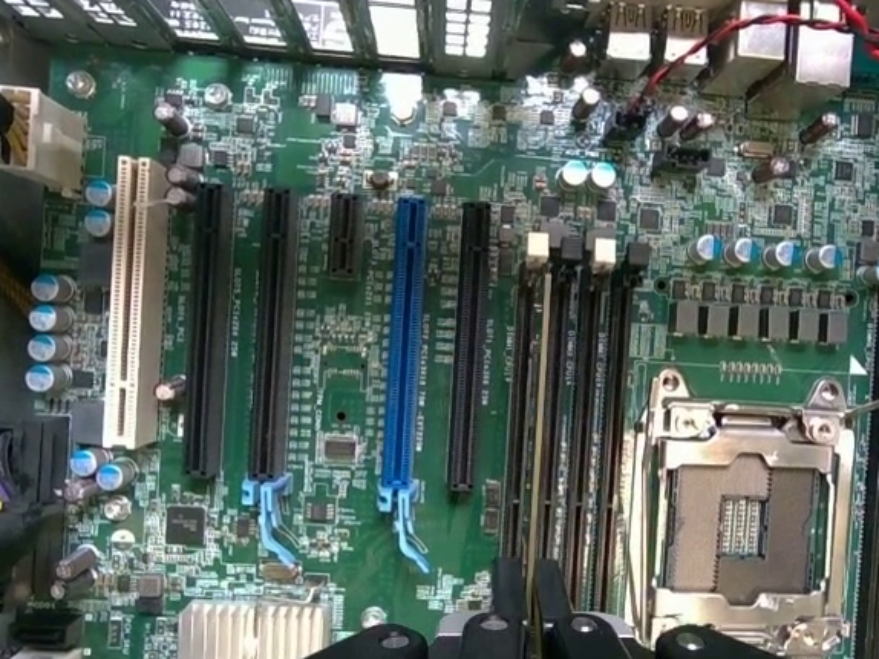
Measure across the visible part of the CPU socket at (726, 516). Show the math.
True size ≈ 7.8 cm
Opposite edges: (627, 513), (849, 521)
Size in pixels = √((849 − 627)² + (521 − 513)²) = 222 px
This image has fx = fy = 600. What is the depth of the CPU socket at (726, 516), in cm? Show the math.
Distance from the camera = focal length × true size / size in pixels = 600 × 7.8 / 222 = 21.1 cm
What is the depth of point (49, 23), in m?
0.177
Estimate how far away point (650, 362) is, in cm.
20.2
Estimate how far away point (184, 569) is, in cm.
19.3
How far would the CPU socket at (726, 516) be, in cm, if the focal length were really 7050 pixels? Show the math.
Distance from the camera = focal length × true size / size in pixels = 7050 × 7.8 / 222 = 247.7 cm
